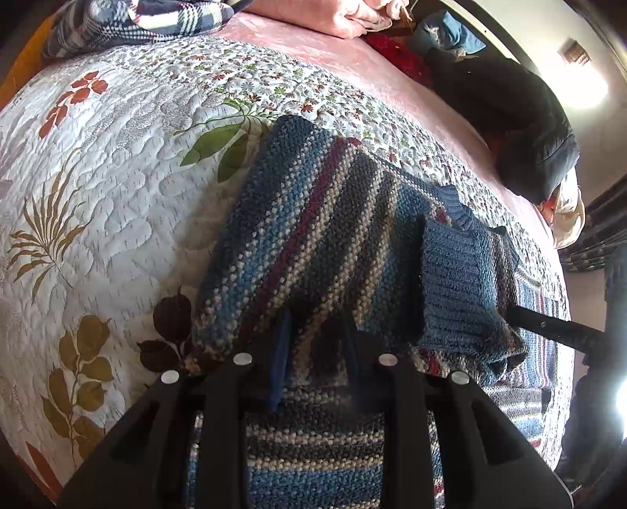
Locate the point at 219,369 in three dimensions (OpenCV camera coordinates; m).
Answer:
(-0.034, 0.040, 0.074)

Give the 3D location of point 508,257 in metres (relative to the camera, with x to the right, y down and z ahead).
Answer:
(0.195, 0.000, 0.185)

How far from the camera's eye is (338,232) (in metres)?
0.142

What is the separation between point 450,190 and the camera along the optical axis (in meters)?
0.233

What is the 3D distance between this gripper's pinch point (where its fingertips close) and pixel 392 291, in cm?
5.2

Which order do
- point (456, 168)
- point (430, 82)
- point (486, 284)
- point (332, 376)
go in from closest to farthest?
point (332, 376), point (486, 284), point (456, 168), point (430, 82)

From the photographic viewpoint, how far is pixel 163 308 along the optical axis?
0.105 m

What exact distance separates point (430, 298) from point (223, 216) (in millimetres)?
141

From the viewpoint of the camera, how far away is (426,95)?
0.441m

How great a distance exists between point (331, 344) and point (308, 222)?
6.8 centimetres

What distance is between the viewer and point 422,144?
275 mm

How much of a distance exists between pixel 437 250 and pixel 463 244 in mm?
36

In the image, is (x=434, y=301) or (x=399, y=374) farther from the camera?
(x=434, y=301)

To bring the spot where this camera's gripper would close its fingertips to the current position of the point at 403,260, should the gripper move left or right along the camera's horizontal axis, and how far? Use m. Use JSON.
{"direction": "right", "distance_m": 0.060}

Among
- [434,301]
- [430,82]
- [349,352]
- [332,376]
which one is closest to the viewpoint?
[349,352]

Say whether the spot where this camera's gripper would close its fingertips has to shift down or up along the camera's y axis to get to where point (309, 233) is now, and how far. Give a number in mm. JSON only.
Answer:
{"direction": "up", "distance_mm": 48}

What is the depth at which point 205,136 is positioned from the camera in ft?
0.497

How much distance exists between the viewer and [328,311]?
0.125 metres

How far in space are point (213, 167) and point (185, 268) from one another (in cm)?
7.3

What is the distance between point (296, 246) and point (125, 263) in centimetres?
9.9

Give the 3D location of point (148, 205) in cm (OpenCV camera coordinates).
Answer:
(-10.2, -3.2, 12.0)

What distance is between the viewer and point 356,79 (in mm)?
301

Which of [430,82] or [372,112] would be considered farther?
[430,82]

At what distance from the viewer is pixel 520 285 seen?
24.6cm

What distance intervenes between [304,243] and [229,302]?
0.170 ft

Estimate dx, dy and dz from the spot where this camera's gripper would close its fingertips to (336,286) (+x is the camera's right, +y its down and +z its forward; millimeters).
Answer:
(12, -19, 2)

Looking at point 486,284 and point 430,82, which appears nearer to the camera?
point 486,284
